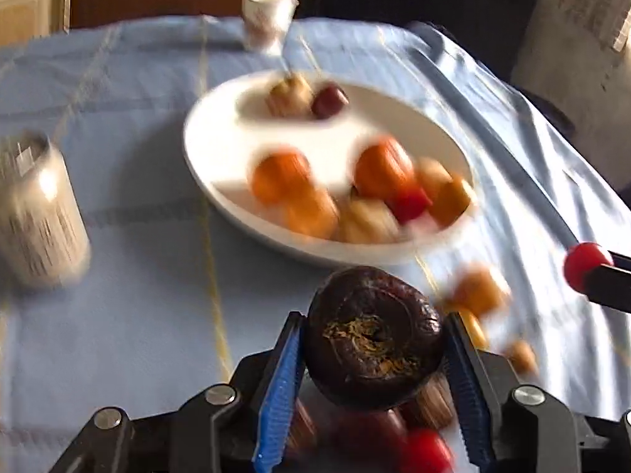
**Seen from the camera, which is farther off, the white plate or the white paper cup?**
the white paper cup

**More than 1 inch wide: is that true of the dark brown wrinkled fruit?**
yes

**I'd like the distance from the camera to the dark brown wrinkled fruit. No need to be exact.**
4 inches

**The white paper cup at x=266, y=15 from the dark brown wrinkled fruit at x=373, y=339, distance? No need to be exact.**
19 inches

